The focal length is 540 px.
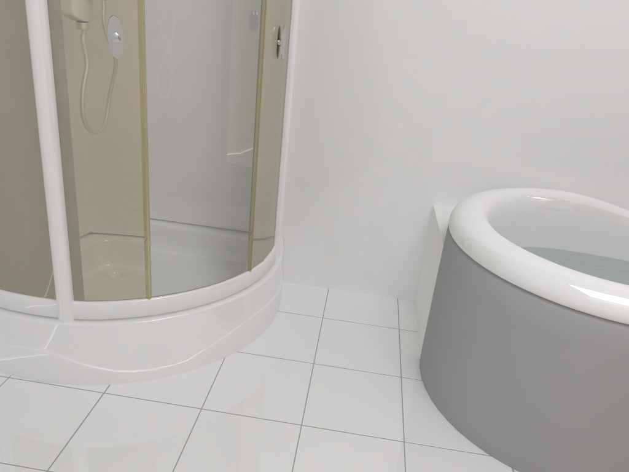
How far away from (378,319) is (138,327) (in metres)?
1.06

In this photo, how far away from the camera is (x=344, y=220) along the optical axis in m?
2.48

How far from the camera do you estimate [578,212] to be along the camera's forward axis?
7.17ft

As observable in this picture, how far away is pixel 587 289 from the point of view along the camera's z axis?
56.4 inches

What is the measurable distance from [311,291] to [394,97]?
962 millimetres

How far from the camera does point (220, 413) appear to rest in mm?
1777

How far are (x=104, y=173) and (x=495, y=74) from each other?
1.52 meters

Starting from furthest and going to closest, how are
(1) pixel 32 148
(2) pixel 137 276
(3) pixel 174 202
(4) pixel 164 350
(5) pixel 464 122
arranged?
(3) pixel 174 202, (5) pixel 464 122, (4) pixel 164 350, (2) pixel 137 276, (1) pixel 32 148

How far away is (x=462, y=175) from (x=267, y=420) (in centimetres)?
129

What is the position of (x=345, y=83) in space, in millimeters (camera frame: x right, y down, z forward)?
(128, -627, 2247)

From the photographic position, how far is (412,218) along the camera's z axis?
2.44 m

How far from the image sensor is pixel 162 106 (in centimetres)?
236

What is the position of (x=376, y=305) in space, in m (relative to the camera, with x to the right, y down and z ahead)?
(0.29, 0.32, 2.52)

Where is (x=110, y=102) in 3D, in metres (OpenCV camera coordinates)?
(-0.57, -0.37, 1.52)

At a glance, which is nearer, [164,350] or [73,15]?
[73,15]

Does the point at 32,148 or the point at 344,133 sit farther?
the point at 344,133

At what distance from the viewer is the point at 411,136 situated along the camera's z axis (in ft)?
7.54

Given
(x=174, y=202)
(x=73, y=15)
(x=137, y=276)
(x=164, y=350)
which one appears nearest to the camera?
(x=73, y=15)

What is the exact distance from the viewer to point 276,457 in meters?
1.63

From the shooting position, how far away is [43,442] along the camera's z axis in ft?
5.24

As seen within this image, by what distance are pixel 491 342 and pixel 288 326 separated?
3.01 ft

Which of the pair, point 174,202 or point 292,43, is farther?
point 174,202

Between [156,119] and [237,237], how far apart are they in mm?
628
